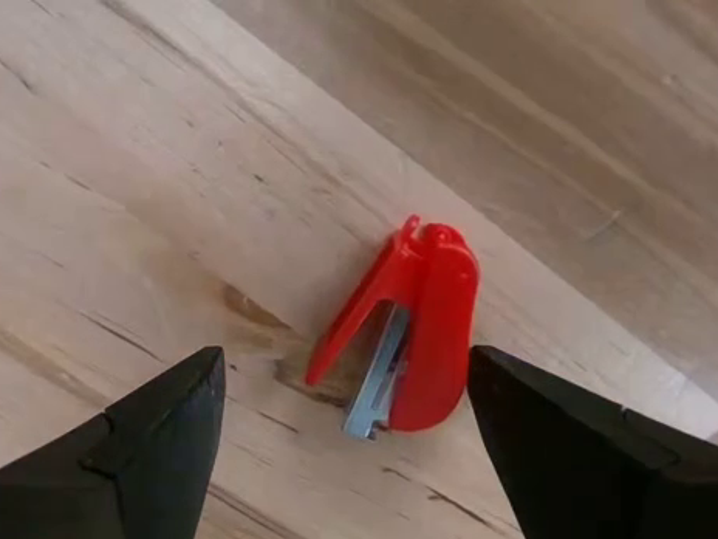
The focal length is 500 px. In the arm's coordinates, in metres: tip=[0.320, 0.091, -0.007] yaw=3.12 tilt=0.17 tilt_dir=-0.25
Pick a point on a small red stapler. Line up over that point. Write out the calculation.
Small red stapler: pixel (413, 335)
Spot straight below the gripper: (356, 354)
Gap right in the image ≈ 0.013 m
Gap up in the image ≈ 0.006 m
Image right, in the arm's axes = (cos(yaw), sin(yaw)) = (cos(3.12), sin(3.12)) = (-1.000, 0.022)
Image up, in the arm's axes = (-sin(yaw), cos(yaw)) = (-0.022, -1.000)
Move = gap right × image right + gap up × image up = 0.013 × (-1.000, 0.022) + 0.006 × (-0.022, -1.000) = (-0.013, -0.006) m
New position = tip + move = (0.320, 0.091) + (-0.013, -0.006) = (0.307, 0.085) m
Distance to move = √((-0.013)² + (-0.006)²) = 0.014 m
Lined up before moving (within 0.02 m)? 0.014 < 0.02, so yes
